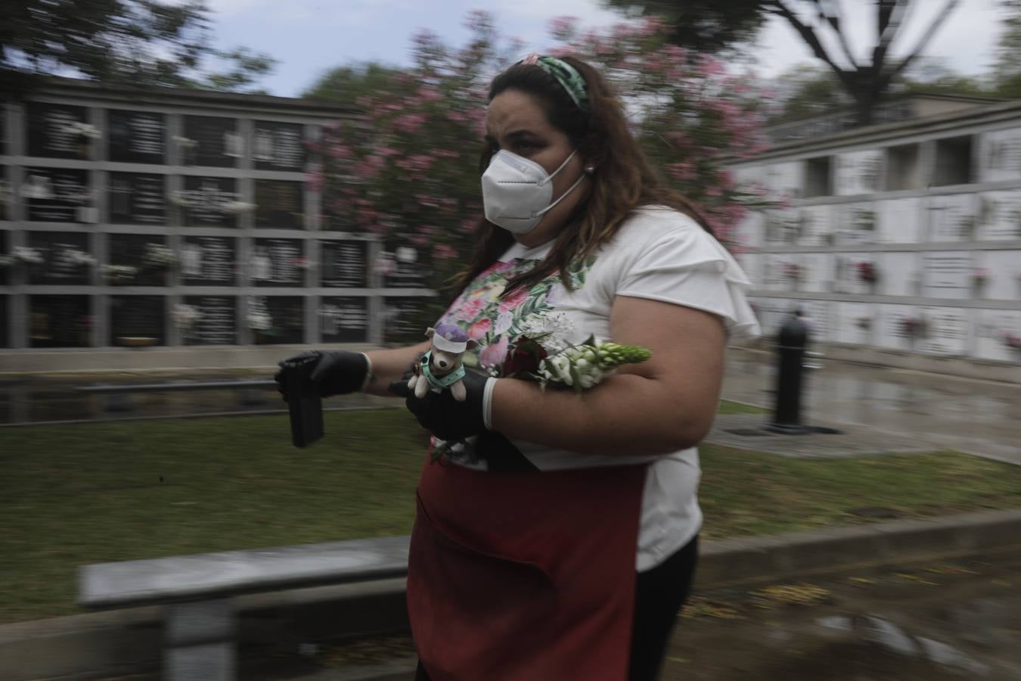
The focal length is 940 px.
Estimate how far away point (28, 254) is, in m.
10.664
